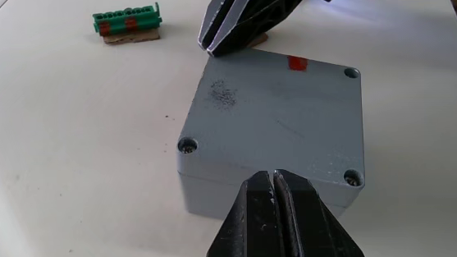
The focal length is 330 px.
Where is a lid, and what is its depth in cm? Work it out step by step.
Pixel: (277, 116)
Endpoints: (189, 114), (361, 122)
Size in pixels = √((361 − 189)² + (122 − 114)²) = 172 px
Physical size ≈ 7.6 cm
Depth = focal length × physical size ÷ size in pixels = 330 × 7.6 ÷ 172 = 14.6 cm
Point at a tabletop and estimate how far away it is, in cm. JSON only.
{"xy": [77, 173], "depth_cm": 18.1}
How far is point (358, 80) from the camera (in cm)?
15.9
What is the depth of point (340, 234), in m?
0.067
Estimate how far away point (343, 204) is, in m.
0.137
